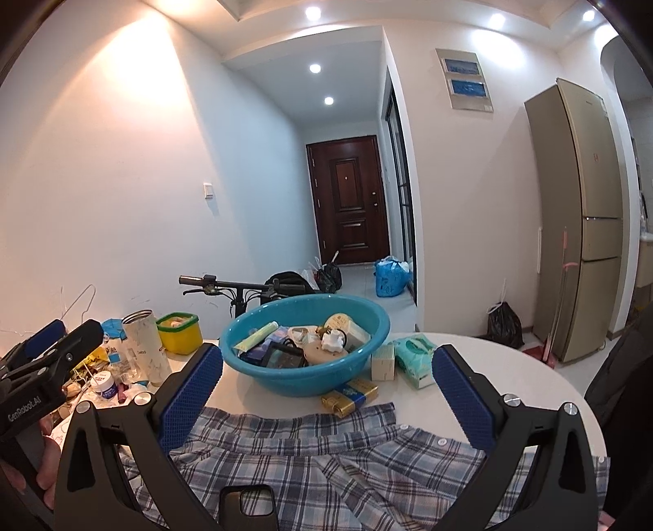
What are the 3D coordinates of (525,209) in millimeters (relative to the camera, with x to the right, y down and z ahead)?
(1366, -432, 1274)

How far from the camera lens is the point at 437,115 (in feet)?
4.062

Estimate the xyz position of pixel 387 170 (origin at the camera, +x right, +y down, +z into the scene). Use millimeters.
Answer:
(902, -1468, 3337)

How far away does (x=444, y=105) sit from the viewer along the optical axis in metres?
1.205

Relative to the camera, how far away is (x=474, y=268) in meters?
1.461

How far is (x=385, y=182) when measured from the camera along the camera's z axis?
12.019 feet

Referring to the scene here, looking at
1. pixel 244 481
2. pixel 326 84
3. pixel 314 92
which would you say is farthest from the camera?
pixel 314 92

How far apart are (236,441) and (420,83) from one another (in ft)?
6.150

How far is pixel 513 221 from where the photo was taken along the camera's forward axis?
131.8 centimetres

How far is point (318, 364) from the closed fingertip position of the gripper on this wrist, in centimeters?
27.8

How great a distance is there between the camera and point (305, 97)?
2.541 meters

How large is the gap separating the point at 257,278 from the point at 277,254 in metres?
0.521

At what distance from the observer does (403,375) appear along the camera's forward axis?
17.05 inches

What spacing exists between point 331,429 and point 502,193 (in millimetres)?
1680

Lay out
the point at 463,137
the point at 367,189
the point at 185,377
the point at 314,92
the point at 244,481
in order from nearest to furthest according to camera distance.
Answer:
1. the point at 185,377
2. the point at 244,481
3. the point at 463,137
4. the point at 314,92
5. the point at 367,189

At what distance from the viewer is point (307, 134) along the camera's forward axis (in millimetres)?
3799

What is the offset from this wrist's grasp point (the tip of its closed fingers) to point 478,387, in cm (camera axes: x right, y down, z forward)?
(5.4, 0.5, -5.8)

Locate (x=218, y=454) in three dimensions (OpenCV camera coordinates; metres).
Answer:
(-0.157, 0.267, 0.275)

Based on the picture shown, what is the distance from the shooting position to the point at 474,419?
0.066m

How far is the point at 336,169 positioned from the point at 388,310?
103.54 inches

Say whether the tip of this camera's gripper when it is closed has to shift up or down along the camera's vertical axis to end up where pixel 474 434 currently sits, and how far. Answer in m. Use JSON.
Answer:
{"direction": "down", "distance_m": 0.022}

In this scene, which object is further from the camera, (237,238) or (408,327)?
(408,327)

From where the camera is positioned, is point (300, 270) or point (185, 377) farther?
point (300, 270)

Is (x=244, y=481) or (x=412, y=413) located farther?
(x=412, y=413)

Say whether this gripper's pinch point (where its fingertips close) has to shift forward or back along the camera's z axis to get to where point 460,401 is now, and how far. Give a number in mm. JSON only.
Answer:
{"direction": "back", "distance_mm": 51}

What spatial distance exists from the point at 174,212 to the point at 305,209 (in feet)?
8.594

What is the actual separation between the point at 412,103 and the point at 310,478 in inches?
69.15
